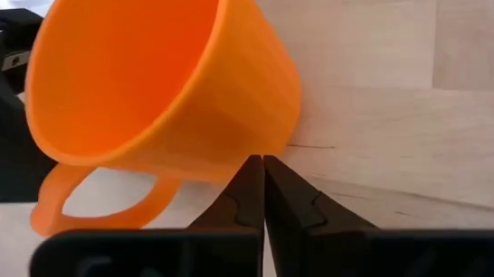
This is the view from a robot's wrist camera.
If the image is given a quarter turn counterclockwise, would the orange mug at <163, 95> end up above or below the handle at <51, 222>? above
Would light from a torch held at the orange mug at <163, 95> have to travel right or left across the picture to reach the handle at <51, 222>? left
If you spun the picture half a turn, which of the orange mug at <163, 95> or the handle at <51, 222> would sit higher in the frame? the handle
